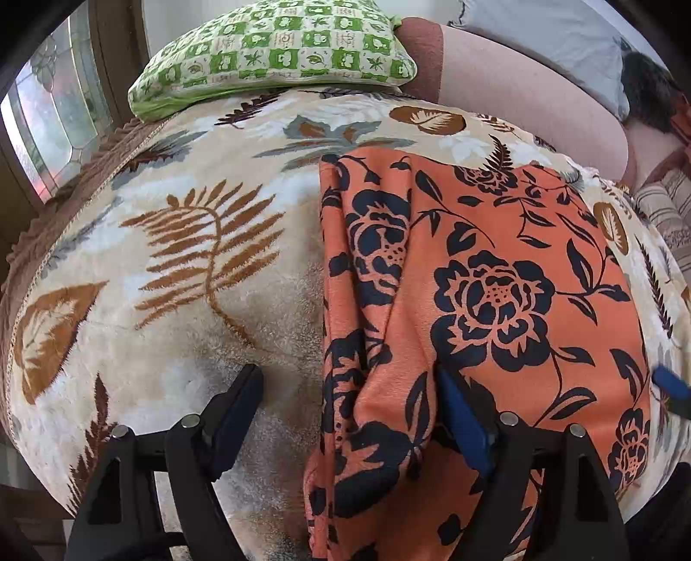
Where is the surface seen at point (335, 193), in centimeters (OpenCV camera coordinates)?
(-0.5, -5.8, 14.1)

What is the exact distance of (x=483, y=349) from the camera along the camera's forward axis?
0.360 feet

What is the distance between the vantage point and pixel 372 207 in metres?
0.130

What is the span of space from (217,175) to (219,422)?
0.752ft

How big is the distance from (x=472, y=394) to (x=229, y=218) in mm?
191

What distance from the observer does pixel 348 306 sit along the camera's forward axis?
0.106 metres

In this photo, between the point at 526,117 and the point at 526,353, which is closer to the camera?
the point at 526,353

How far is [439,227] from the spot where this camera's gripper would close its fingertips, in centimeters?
8.9

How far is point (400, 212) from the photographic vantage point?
131 mm

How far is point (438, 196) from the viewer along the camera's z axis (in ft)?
0.484

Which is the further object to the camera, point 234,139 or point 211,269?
point 234,139

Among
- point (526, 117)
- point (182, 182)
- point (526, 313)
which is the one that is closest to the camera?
point (526, 313)

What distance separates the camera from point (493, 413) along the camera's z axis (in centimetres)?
7.2

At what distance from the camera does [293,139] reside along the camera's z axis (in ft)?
0.845

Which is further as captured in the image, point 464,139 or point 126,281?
point 464,139

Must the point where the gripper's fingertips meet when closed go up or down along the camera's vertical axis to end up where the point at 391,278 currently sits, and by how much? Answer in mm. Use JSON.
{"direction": "up", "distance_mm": 43}

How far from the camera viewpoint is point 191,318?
12.7cm

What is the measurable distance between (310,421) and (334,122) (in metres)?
0.329

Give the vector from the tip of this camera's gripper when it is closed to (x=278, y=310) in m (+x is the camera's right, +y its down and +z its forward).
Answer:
(-0.035, -0.027, 0.010)

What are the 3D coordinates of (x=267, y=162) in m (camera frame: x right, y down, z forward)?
(-0.075, -0.131, 0.228)

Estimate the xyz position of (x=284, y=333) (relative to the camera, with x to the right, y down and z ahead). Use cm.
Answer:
(-3.1, 1.9, 13.4)

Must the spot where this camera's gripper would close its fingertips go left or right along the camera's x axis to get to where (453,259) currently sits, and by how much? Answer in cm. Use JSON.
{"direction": "right", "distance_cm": 5.6}

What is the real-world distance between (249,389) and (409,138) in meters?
0.323

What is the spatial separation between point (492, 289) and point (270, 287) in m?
0.122

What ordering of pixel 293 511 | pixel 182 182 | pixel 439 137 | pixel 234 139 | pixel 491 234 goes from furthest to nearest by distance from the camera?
pixel 439 137 > pixel 234 139 > pixel 182 182 > pixel 491 234 > pixel 293 511

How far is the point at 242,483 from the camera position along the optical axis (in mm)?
92
